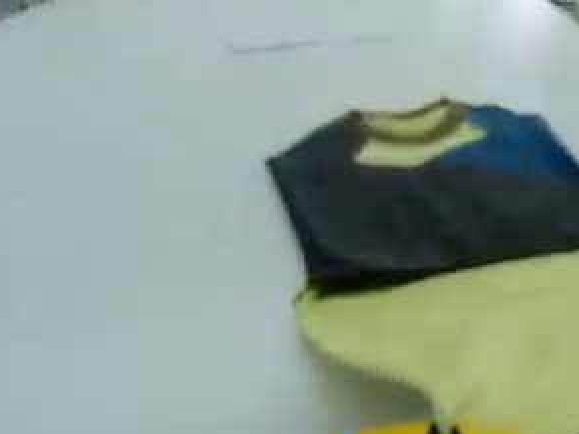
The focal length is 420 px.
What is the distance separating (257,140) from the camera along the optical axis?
447 mm

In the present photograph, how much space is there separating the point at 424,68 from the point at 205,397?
48.9 cm

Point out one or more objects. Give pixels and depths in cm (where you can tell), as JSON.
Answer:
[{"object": "white desk", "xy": [46, 255]}, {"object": "shirt", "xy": [474, 245], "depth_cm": 32.2}]

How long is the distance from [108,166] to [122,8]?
54.6 cm

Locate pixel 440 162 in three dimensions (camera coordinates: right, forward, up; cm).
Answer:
(15.0, 40.2, 5.7)

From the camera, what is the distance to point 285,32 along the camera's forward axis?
0.625 meters

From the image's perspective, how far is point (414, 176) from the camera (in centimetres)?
38.9

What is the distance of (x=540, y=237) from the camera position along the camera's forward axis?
322 millimetres

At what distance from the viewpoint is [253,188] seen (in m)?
0.400

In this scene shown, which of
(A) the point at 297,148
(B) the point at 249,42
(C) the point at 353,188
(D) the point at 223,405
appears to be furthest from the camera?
(B) the point at 249,42

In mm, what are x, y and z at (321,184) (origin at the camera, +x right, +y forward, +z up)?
(29, 390, 30)

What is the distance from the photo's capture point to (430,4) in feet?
2.357

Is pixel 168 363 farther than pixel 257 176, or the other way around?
pixel 257 176

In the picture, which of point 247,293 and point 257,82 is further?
point 257,82

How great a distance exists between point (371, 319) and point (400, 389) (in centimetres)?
5.3

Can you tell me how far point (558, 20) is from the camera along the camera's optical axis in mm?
721

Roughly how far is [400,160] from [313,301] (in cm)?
18.1

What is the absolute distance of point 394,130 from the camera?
1.443 feet
